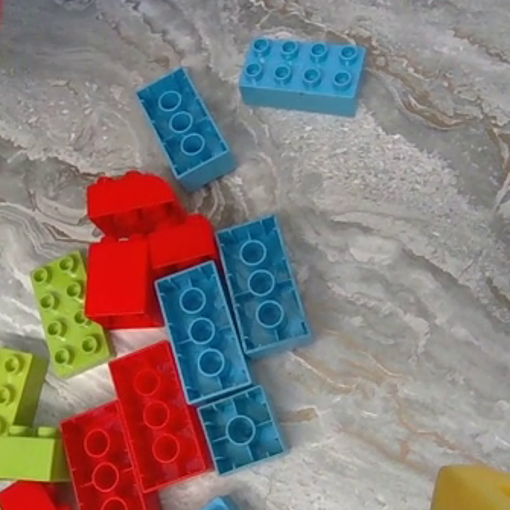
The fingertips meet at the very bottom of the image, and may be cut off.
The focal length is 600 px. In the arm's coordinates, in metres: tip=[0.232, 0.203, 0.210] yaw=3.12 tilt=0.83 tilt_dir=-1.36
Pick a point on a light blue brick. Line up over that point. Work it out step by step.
Light blue brick: at (191, 137)
Where the gripper would land: (321, 498)
Offset right in the picture ≈ -0.051 m
Offset up in the picture ≈ 0.182 m
Picture right, in the arm's axes = (cos(yaw), sin(yaw)) = (cos(3.12), sin(3.12)) = (-1.000, 0.022)
Picture up, in the arm's axes = (-sin(yaw), cos(yaw)) = (-0.022, -1.000)
Move = offset right × picture right + offset up × picture up = -0.051 × (-1.000, 0.022) + 0.182 × (-0.022, -1.000) = (0.047, -0.183) m
Goal = tip + move = (0.232, 0.203) + (0.047, -0.183) = (0.279, 0.020) m
Distance to move = √(0.047² + (-0.183)²) = 0.189 m
Lined up before moving (within 0.02 m)? 0.189 ≥ 0.02, so no
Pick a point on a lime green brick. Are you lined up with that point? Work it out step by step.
Lime green brick: at (78, 343)
Where the gripper would land: (321, 498)
Offset right in the picture ≈ -0.118 m
Offset up in the picture ≈ 0.078 m
Picture right, in the arm's axes = (cos(yaw), sin(yaw)) = (cos(3.12), sin(3.12)) = (-1.000, 0.022)
Picture up, in the arm's axes = (-sin(yaw), cos(yaw)) = (-0.022, -1.000)
Move = offset right × picture right + offset up × picture up = -0.118 × (-1.000, 0.022) + 0.078 × (-0.022, -1.000) = (0.116, -0.081) m
Goal = tip + move = (0.232, 0.203) + (0.116, -0.081) = (0.348, 0.122) m
Distance to move = √(0.116² + (-0.081)²) = 0.141 m
Lined up (within 0.02 m)? 0.141 ≥ 0.02, so no
